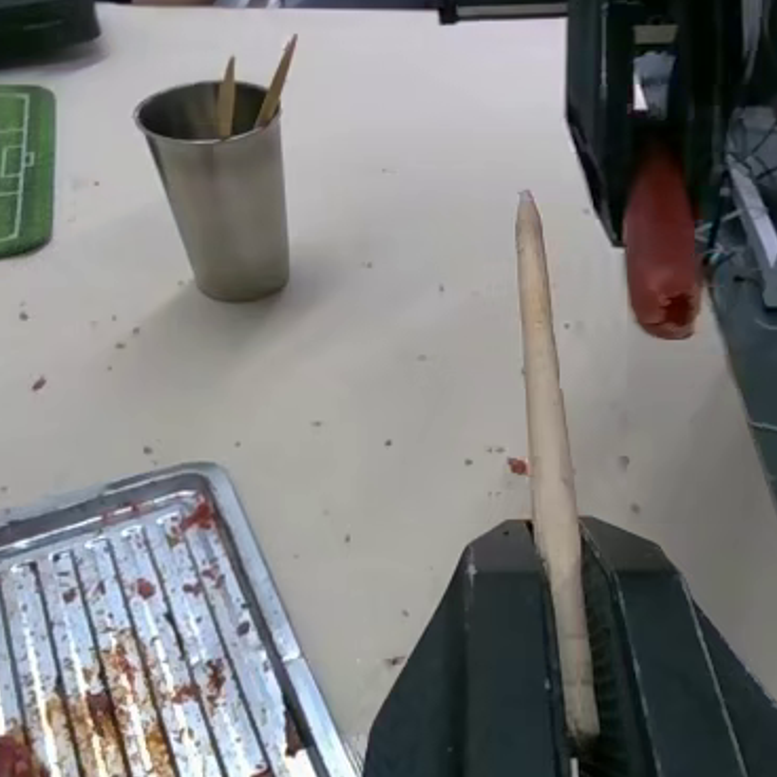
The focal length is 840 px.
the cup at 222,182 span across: 5 centimeters
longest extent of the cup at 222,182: 10 centimeters
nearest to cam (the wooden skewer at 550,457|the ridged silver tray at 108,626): The wooden skewer
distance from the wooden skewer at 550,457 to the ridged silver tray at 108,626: 22 centimeters
